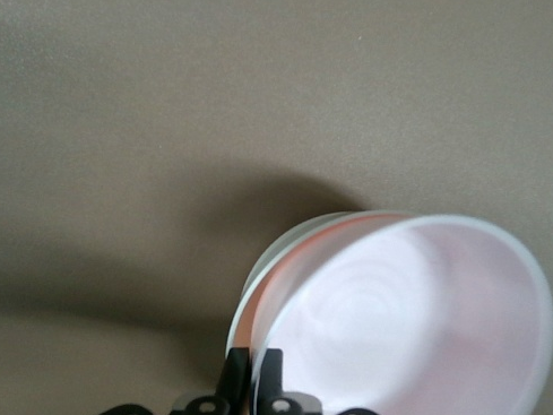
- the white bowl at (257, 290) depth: 17.5 centimeters
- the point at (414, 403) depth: 19.0 centimeters
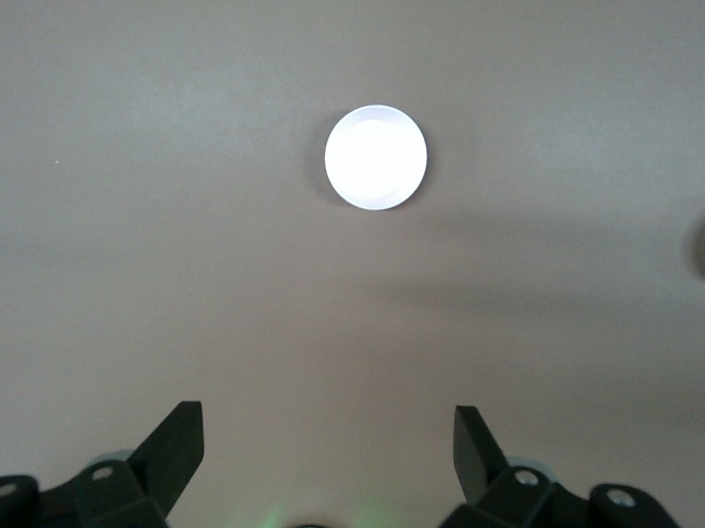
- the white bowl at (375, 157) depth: 53.1 centimeters
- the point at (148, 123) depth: 52.4 centimeters
